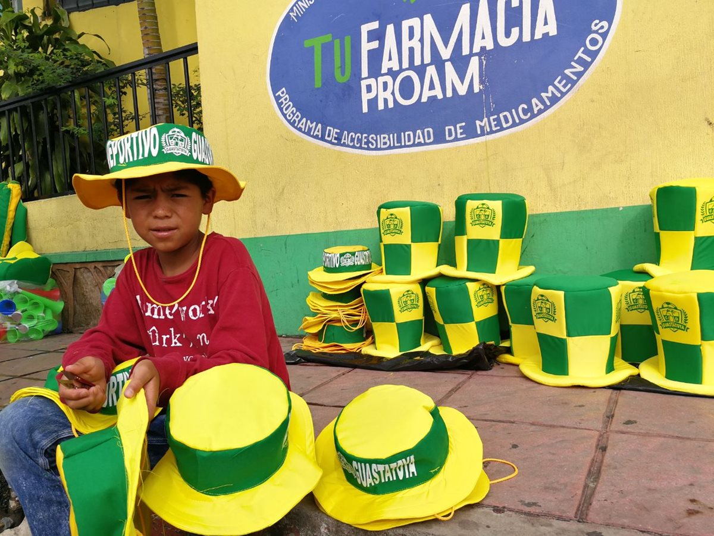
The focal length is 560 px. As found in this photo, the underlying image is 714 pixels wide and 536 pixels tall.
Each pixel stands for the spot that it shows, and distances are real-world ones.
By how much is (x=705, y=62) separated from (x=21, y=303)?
16.1 feet

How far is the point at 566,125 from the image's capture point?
9.39ft

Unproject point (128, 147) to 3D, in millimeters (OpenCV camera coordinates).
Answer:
(-609, -320, 1494)

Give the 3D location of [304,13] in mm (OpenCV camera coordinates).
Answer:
(-329, -1587, 3514)

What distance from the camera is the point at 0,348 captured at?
4250mm

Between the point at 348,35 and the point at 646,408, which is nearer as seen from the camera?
the point at 646,408

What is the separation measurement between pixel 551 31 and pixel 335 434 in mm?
2359

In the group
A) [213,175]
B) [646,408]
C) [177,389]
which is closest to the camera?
[177,389]

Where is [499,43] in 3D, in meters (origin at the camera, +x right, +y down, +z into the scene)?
(0.75, -1.18, 2.96)

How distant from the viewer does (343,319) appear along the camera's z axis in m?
3.19

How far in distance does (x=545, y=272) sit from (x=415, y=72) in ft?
4.37

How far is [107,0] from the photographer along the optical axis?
252 inches

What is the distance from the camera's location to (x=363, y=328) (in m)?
3.23

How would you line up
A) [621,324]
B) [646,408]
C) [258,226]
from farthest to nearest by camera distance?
[258,226] → [621,324] → [646,408]

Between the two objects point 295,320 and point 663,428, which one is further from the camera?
point 295,320

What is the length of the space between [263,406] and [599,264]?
2188mm

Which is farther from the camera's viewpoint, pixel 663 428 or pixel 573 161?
pixel 573 161

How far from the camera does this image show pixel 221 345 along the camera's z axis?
1.41 meters

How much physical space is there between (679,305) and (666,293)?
0.07 metres

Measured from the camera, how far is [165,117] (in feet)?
16.8

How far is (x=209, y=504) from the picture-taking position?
3.87 ft

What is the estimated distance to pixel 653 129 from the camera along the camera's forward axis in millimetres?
2672

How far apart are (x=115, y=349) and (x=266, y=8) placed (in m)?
2.80
